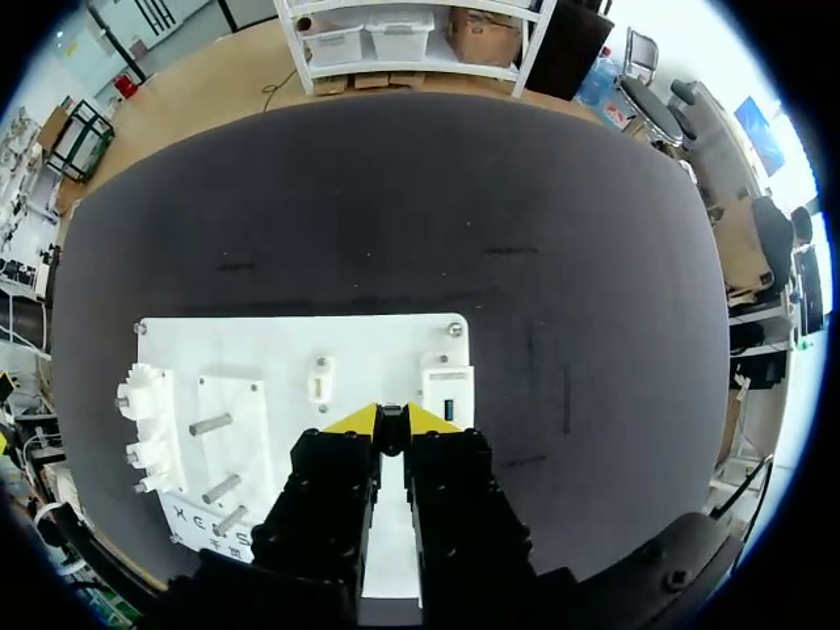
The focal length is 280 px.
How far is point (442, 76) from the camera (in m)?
1.01
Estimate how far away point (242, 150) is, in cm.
20.9
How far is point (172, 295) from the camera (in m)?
0.19
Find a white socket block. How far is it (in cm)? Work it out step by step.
Position in the image: (446, 381)
Edges: (421, 397), (474, 397)
Span in pixels = 474 - 421 = 53 px
Physical span ≈ 3.0 cm
Depth = focal length * physical span / span in pixels = 280 * 3.0 / 53 = 15.8 cm
